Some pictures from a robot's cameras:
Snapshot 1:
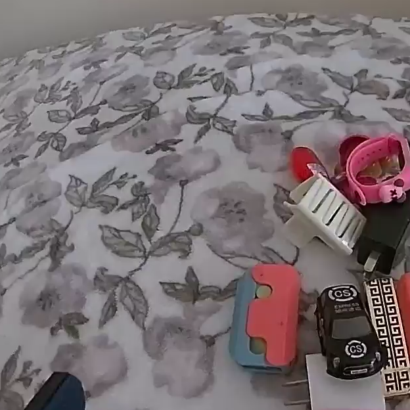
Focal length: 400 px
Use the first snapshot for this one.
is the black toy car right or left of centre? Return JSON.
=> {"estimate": "right"}
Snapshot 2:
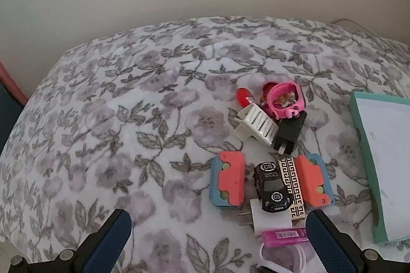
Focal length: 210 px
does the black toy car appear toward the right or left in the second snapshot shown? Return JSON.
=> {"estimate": "right"}
